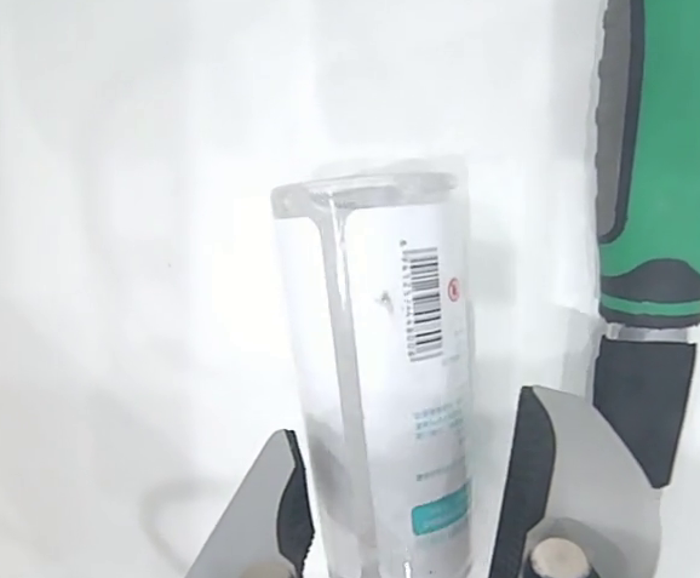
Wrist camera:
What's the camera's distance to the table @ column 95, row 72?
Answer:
Approx. 17.3 centimetres
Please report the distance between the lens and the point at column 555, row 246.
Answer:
Approx. 13.6 centimetres
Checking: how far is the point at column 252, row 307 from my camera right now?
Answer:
Approx. 17.1 centimetres
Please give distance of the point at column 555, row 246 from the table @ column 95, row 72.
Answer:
Approx. 12.7 centimetres
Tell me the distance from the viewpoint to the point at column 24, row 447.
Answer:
Approx. 21.7 centimetres
